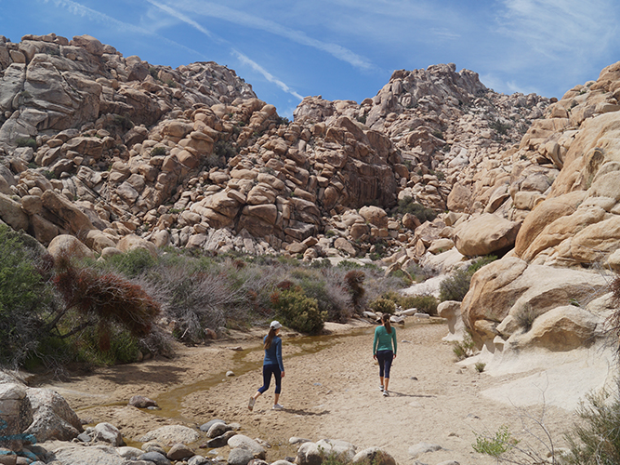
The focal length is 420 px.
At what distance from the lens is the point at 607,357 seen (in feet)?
20.9

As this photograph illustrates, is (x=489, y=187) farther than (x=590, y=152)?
Yes

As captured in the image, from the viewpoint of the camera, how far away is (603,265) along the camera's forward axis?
8955mm

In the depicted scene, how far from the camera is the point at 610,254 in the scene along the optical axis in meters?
8.95

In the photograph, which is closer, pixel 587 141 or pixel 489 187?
pixel 587 141

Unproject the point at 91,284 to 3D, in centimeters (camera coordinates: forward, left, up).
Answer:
(979, 506, -119)

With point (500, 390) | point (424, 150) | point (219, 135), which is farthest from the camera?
point (424, 150)

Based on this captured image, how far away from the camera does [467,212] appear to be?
38.9m

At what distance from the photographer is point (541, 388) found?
6.68 meters

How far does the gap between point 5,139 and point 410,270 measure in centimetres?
4332

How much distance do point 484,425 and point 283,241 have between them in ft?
121

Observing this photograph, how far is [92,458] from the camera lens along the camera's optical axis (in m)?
4.51

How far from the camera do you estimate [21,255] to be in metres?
10.0

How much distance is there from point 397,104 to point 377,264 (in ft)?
138

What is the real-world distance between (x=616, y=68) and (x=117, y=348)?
41222 millimetres

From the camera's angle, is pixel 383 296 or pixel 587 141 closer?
pixel 587 141

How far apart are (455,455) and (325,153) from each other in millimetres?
47575

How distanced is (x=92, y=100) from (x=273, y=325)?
170ft

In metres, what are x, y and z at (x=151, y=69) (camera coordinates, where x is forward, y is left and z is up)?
(64.01, 23.97, 24.82)

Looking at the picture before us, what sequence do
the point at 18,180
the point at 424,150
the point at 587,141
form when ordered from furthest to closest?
the point at 424,150
the point at 18,180
the point at 587,141

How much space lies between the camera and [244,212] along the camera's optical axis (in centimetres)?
4135

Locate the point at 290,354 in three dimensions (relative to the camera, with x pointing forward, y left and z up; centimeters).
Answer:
(1376, 63, -402)

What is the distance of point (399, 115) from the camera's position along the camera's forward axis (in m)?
68.9
